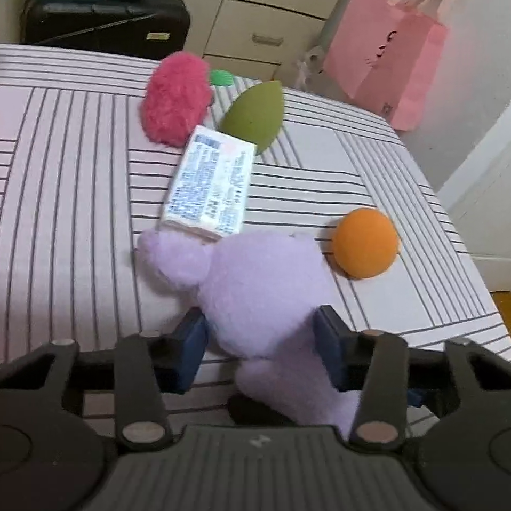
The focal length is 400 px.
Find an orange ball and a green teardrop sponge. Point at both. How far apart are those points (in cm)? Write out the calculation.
Orange ball: pixel (364, 242), depth ≈ 22.2 cm
Green teardrop sponge: pixel (253, 113), depth ≈ 26.1 cm
Offset across the image ≈ 10.6 cm
Depth offset = 26.1 − 22.2 = 3.9 cm
Total distance = √(offset across the image² + depth offset²) = √(10.6² + 3.9²) = 11.3 cm
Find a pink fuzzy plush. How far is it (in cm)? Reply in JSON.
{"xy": [176, 97], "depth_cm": 22.4}
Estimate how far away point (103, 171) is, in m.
0.217
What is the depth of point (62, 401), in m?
0.068
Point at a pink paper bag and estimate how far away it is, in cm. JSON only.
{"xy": [387, 54], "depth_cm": 80.8}
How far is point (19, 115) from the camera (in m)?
0.219
